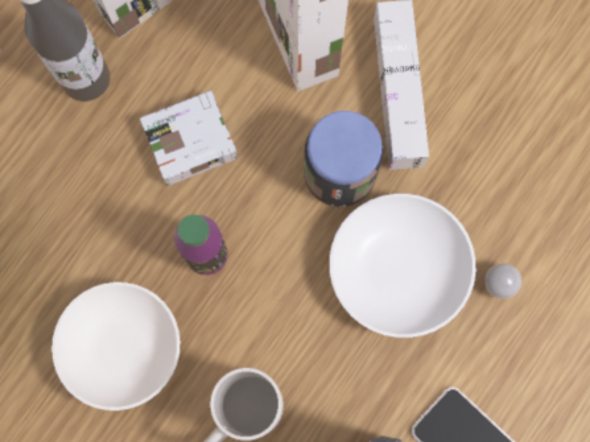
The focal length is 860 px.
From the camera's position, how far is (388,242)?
0.980 metres

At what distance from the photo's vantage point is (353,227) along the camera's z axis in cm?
96.4

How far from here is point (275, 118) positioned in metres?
1.018

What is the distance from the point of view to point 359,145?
2.959ft

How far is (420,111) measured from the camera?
0.974 m

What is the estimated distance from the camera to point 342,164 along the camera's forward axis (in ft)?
2.944

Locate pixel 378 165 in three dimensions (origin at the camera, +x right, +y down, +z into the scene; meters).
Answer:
(0.088, -0.058, 0.916)

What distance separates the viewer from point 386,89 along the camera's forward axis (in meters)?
0.981

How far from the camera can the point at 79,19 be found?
2.928 ft

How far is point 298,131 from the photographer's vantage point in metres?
1.014
